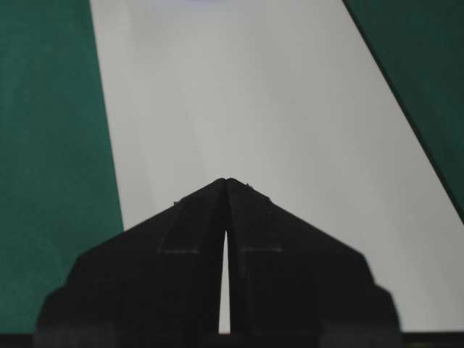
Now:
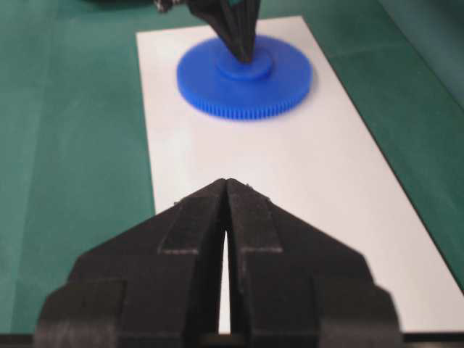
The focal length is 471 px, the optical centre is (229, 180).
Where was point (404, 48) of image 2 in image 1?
out of view
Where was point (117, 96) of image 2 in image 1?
[66, 45]
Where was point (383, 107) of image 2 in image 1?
[390, 32]
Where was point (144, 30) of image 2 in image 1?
out of view
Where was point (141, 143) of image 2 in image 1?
[99, 108]
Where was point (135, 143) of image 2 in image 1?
[92, 107]
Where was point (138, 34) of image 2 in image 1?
out of view
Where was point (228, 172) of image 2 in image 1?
[204, 139]
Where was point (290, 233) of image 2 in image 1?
on the gripper
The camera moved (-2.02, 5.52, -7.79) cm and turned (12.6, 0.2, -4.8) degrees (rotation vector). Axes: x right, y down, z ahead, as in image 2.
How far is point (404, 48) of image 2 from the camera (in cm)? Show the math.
Same point in image 1: out of view, so can't triangulate
Depth by eye ≈ 59.0 cm
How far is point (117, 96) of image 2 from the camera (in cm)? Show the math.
Same point in image 1: (66, 45)
Lens distortion: small
Corrected for the turn = (66, 45) rotated by (-12.6, -0.2, 4.8) degrees = (78, 139)
Parallax in y = 139 - 96 = 43 px
Pixels from centre = 139 - 180 = -41 px
Depth = (focal length × move down - pixels from centre × move ahead) / parallax = (471 × 5.52 - (-41) × (-7.79)) / 43 = (2599.92 - 319.39) / 43 = 2280.53 / 43 = 53.0 cm
